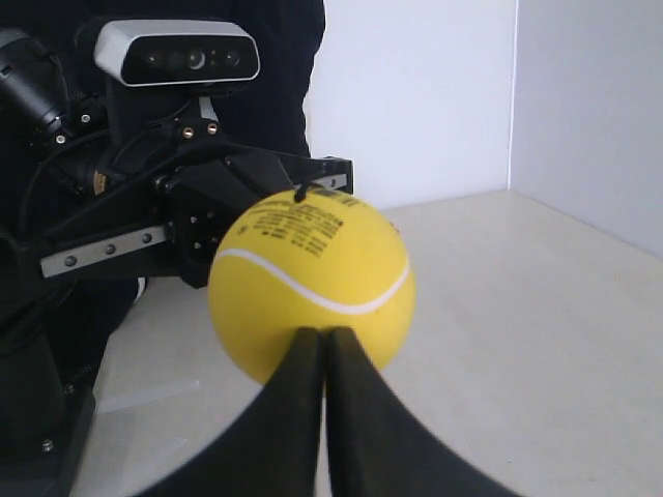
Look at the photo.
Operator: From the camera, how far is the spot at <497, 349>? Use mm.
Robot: 527 millimeters
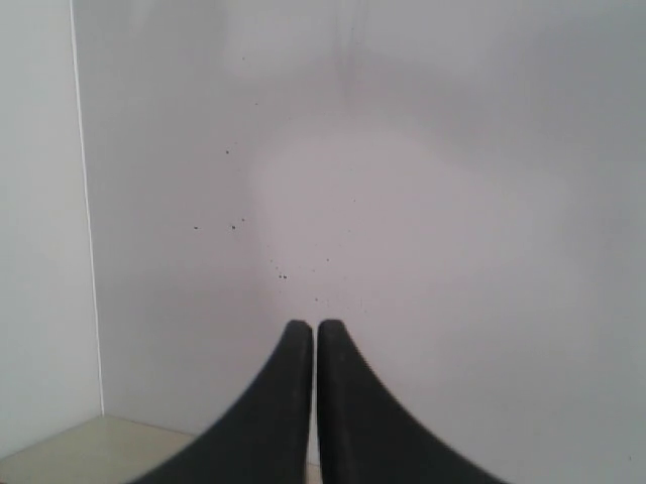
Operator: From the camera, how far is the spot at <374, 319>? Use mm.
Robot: 798 millimeters
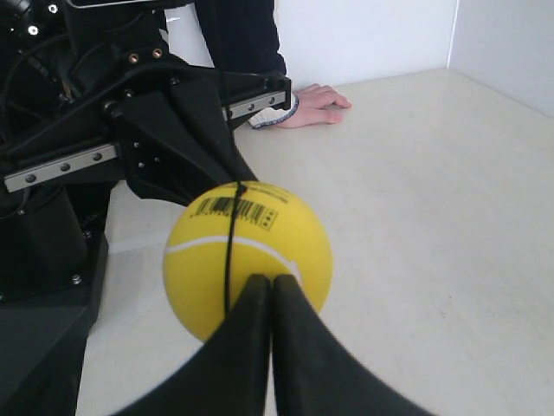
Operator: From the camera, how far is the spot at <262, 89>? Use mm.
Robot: 266 millimeters
